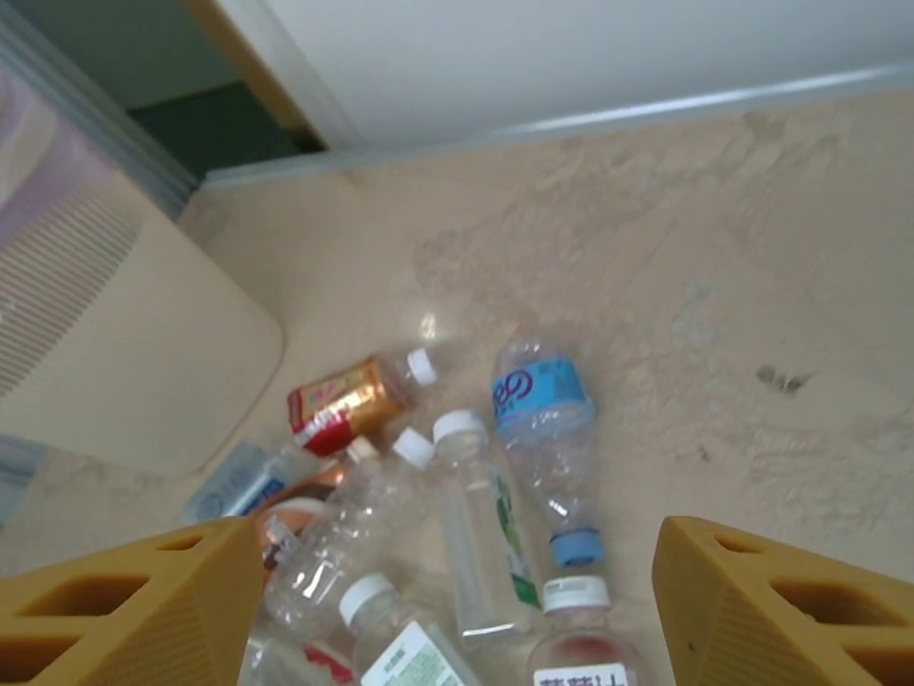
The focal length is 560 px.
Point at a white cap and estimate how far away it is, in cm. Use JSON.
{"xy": [373, 585], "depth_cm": 39.8}
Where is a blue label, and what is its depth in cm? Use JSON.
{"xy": [544, 385], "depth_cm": 40.0}
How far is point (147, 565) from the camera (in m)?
0.07
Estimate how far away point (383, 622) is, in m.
0.39
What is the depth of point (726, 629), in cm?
7.0
